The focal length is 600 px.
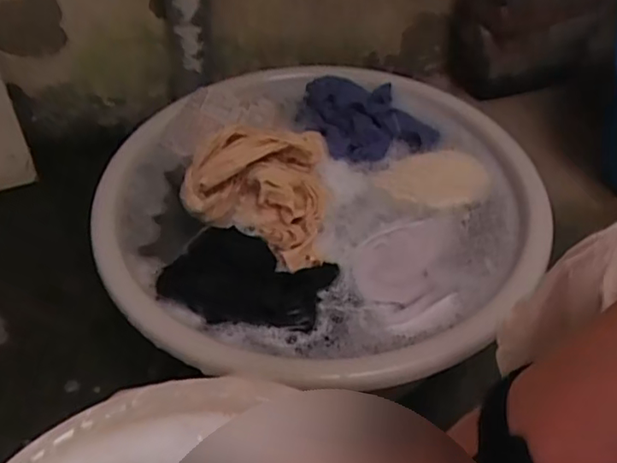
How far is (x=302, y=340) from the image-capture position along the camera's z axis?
55.3cm

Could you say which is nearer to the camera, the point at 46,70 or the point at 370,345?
the point at 370,345

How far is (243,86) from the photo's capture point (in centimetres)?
83.1

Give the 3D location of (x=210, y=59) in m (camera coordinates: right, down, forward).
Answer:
(-0.162, -0.285, 0.994)

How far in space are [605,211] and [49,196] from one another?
38.00 inches

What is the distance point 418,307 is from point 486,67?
0.744 m

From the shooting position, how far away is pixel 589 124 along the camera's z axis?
145.1 centimetres

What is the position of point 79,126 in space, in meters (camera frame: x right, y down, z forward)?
(-0.382, -0.176, 1.000)

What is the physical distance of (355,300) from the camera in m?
0.591

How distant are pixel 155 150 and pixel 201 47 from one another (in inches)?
11.59

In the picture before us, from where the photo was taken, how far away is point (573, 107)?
1392mm

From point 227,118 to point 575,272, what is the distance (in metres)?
0.526

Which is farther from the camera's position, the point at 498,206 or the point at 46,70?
the point at 46,70

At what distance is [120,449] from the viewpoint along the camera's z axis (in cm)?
43.8

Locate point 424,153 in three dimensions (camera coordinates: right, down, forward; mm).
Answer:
(145, -98, 749)

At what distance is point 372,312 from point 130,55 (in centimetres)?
63.5

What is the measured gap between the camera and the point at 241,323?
0.560m

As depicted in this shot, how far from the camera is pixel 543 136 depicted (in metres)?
1.441

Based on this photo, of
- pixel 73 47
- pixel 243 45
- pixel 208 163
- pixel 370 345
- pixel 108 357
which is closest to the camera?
pixel 370 345

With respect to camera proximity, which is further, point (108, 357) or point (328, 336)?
point (108, 357)

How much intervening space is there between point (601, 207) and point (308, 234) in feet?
2.182

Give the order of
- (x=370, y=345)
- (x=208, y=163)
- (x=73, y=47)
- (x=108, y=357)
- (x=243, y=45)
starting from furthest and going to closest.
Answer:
(x=243, y=45), (x=73, y=47), (x=108, y=357), (x=208, y=163), (x=370, y=345)

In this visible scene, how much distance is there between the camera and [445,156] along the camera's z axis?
0.738 metres
